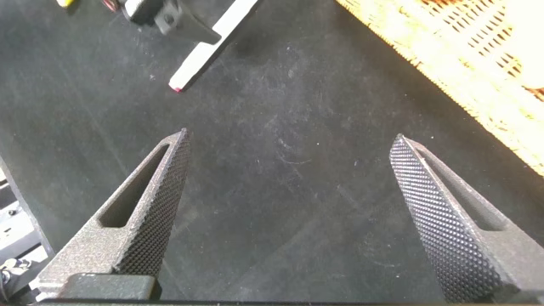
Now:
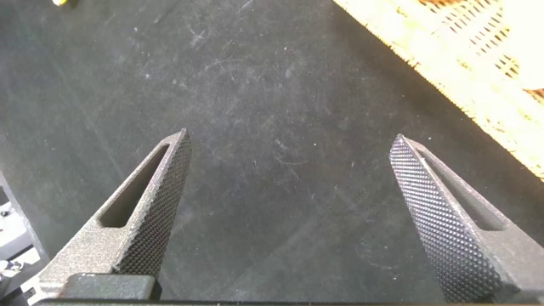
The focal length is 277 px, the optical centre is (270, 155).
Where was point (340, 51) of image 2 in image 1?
[343, 51]
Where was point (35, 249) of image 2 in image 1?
[42, 247]
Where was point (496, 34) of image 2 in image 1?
[499, 33]
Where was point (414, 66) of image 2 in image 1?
[416, 66]
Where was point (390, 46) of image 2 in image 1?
[393, 45]
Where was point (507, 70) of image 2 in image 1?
[510, 69]
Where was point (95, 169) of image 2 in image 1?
[101, 169]
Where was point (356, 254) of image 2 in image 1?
[359, 252]
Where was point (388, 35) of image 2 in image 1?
[390, 34]
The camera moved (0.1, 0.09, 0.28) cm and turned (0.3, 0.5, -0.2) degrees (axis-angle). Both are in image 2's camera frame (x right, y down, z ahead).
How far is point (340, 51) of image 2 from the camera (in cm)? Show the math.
Match in image 1: (343, 51)
Lens distortion: small
Without the rotation = (343, 51) rotated by (-0.3, -0.5, 0.2) degrees = (341, 53)
Shift in y = 53 - 51 = 2 px, too small to triangulate
Estimated depth ~ 27.8 cm
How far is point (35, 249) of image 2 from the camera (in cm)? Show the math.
Match in image 1: (42, 247)
Lens distortion: small
Without the rotation = (42, 247) rotated by (-0.3, -0.5, 0.2) degrees = (37, 248)
Shift in x = 37 - 35 = 2 px, too small to triangulate
Estimated depth ~ 36.1 cm
